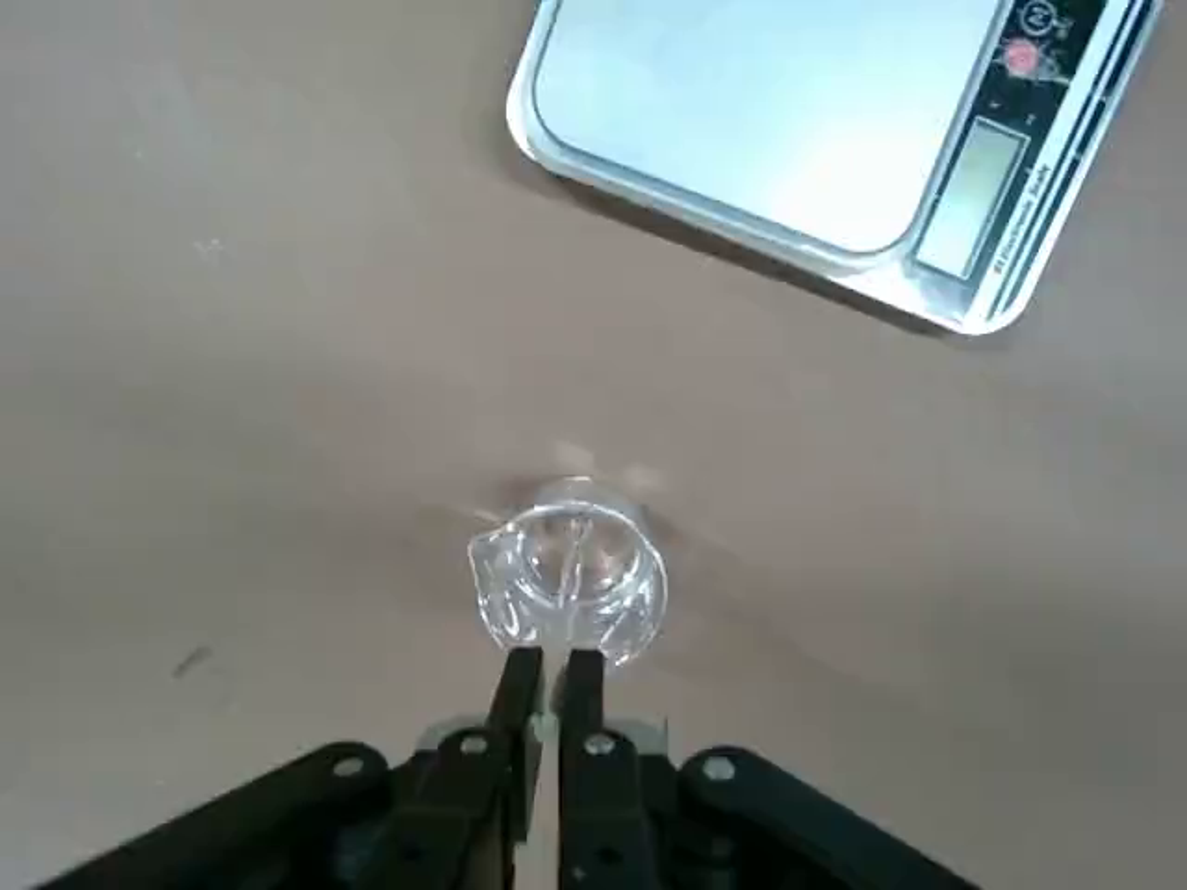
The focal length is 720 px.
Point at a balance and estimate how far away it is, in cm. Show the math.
Pixel: (778, 112)
Endpoints: (544, 167), (1089, 167)
Size in pixels = 1089 - 544 = 545 px
Actual size ≈ 19.7 cm
Depth = focal length * actual size / size in pixels = 720 * 19.7 / 545 = 26.0 cm
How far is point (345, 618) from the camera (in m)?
0.303
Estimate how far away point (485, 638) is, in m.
0.304
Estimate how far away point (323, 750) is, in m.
0.105
